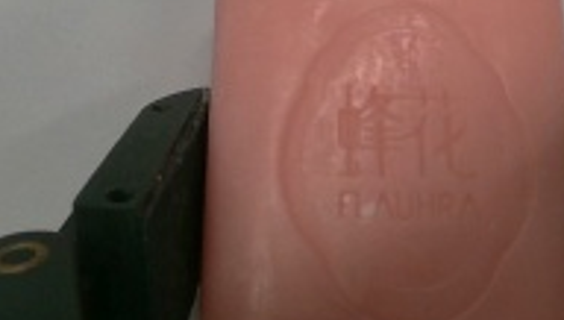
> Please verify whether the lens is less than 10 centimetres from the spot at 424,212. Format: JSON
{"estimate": true}
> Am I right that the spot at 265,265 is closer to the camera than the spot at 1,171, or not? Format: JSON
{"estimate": true}
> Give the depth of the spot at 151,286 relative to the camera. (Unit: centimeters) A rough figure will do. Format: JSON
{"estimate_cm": 7}
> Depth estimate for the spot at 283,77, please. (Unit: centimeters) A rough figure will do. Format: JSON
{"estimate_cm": 8}
